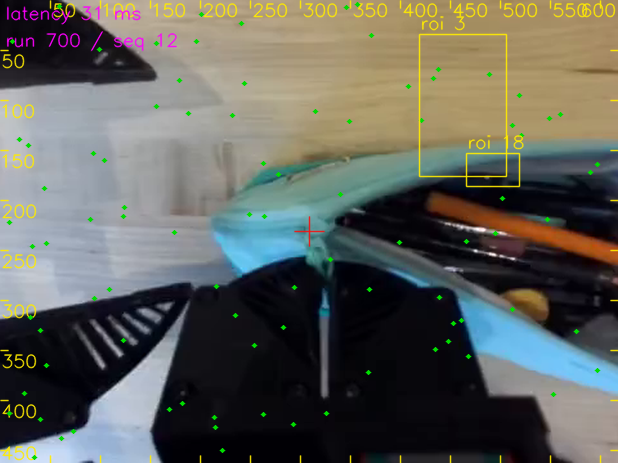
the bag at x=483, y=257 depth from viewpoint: 9.3 inches
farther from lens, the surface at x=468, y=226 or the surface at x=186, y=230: the surface at x=186, y=230
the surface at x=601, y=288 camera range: 9.2 inches
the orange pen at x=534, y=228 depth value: 9.0 inches
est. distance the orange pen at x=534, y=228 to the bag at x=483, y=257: 1.1 inches
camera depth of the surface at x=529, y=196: 9.2 inches
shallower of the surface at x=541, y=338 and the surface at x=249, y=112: the surface at x=541, y=338
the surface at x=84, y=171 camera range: 11.8 inches
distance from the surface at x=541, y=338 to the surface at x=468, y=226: 2.5 inches
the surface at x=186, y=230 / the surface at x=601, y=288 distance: 9.2 inches
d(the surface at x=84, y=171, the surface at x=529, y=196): 10.3 inches
